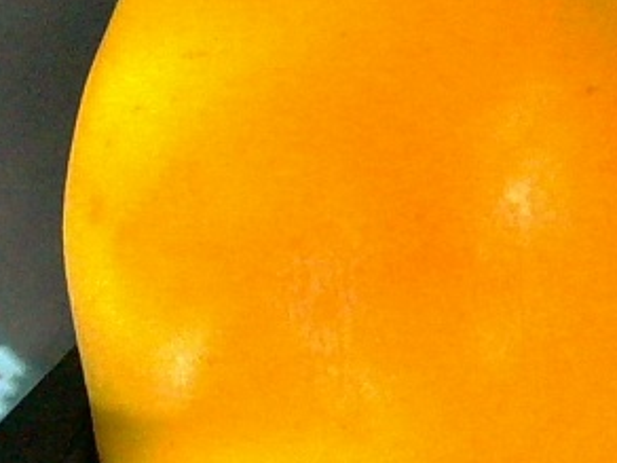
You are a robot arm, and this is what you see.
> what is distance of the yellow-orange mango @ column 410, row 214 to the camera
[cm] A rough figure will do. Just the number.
6
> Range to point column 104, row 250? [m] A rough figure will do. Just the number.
0.07
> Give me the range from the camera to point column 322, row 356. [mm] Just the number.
64
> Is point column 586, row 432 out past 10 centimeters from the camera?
No
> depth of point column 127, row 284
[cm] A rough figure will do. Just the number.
7
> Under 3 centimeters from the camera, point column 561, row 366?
No
